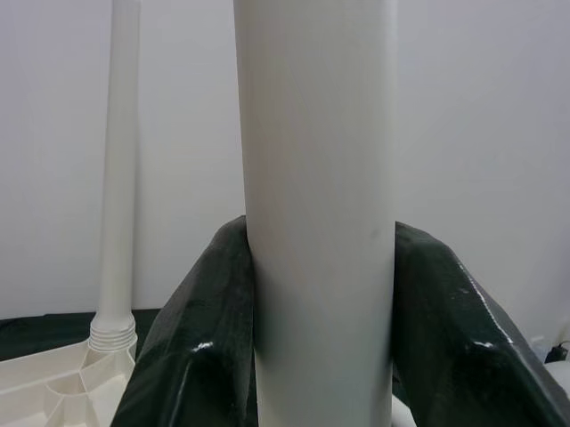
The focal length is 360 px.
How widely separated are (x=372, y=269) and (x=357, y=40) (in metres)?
0.043

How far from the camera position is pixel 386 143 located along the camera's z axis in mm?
72

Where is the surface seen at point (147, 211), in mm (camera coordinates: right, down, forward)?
(-174, 2, 448)

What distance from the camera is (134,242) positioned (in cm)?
44.6

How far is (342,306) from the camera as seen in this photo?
2.81 inches

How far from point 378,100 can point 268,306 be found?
4.7 cm

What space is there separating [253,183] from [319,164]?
1.5 centimetres

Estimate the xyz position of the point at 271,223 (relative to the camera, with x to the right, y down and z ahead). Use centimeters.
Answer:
(-0.3, 0.3, 7.2)

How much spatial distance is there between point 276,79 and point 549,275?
0.994 m

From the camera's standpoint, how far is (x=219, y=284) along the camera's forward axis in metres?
0.064

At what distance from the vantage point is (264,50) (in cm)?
6.7

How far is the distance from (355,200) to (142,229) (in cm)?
42.7

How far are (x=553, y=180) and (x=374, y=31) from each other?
3.153 feet

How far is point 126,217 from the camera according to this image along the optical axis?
42.0cm

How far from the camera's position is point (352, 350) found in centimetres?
7.4

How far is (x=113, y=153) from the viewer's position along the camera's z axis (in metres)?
0.393

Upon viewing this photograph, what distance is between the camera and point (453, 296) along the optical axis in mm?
60

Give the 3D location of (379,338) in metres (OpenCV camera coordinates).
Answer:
(0.019, 0.027, 0.075)
